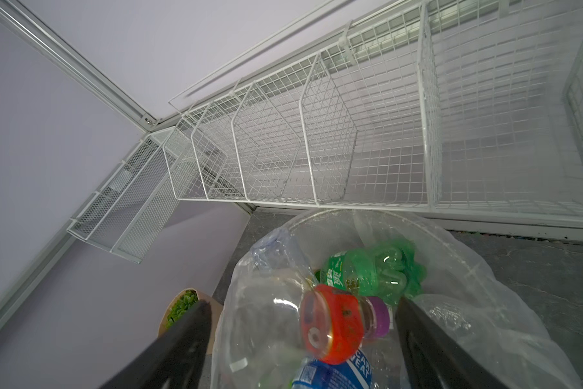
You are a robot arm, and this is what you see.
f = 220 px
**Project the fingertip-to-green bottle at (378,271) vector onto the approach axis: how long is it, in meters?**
0.101

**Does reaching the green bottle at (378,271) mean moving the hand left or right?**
right

